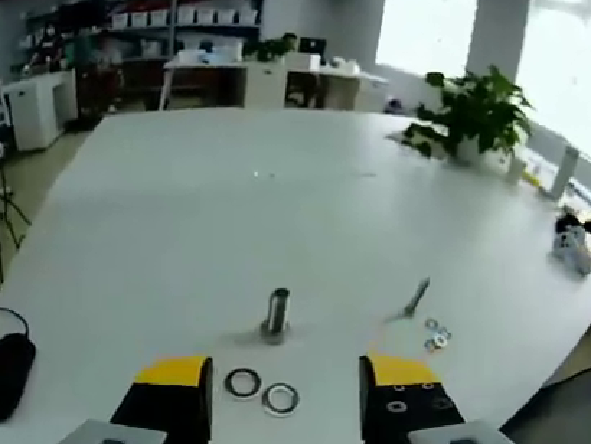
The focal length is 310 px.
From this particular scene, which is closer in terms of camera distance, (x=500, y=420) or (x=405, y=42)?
(x=500, y=420)

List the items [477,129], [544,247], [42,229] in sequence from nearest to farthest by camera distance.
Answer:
1. [42,229]
2. [544,247]
3. [477,129]

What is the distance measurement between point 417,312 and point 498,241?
1.069 ft

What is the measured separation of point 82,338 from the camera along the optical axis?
25.6 cm

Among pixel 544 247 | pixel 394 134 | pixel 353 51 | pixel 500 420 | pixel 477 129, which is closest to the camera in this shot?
pixel 500 420

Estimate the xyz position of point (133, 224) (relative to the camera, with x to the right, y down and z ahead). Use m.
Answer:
(-0.255, 0.003, 0.434)

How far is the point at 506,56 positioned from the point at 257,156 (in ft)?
8.966

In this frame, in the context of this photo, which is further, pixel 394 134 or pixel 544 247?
pixel 394 134

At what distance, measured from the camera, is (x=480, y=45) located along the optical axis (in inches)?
86.02

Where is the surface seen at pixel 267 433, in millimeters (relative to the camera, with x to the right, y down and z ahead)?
(-22, 184, 219)

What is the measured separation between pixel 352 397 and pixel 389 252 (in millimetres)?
250

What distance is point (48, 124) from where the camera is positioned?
232.4cm

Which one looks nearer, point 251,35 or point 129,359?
point 129,359

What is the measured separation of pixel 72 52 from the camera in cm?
258.1

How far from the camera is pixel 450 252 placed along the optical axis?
0.480 metres

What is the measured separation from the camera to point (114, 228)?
1.368 ft

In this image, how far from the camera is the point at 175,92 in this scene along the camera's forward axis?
4.093 m

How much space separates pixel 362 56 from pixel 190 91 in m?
2.674

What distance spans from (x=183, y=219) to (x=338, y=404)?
13.78 inches

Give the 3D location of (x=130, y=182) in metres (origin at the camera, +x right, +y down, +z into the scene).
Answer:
(-0.326, -0.079, 0.538)

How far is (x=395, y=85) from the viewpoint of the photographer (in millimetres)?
3599

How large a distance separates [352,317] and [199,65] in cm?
289.8

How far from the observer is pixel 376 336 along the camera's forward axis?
1.064 ft
